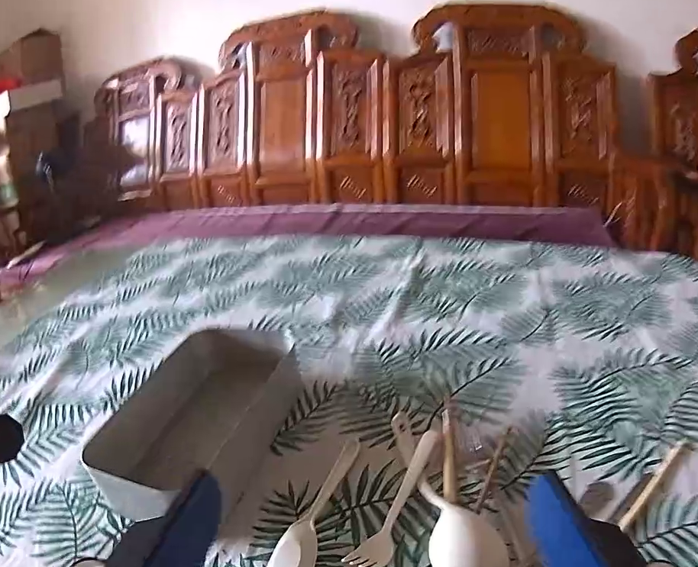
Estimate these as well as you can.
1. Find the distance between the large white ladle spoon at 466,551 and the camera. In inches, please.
approximately 9.3 in
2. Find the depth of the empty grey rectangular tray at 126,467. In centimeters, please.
approximately 35.1 cm
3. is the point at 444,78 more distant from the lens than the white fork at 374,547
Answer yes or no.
yes
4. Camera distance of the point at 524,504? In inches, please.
approximately 11.4 in
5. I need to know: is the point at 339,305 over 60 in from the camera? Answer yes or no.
no
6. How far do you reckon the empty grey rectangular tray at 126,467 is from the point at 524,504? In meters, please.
approximately 0.325 m
